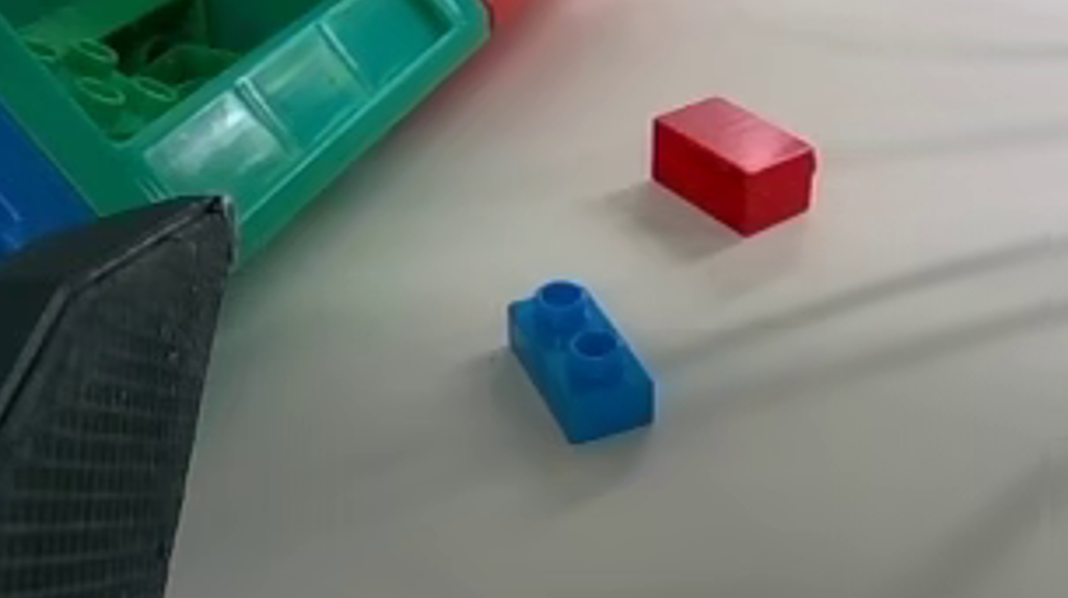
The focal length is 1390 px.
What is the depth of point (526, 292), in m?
0.279
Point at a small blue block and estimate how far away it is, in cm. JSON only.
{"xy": [569, 344], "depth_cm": 23.9}
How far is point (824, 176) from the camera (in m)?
0.316
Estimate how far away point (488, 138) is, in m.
0.334
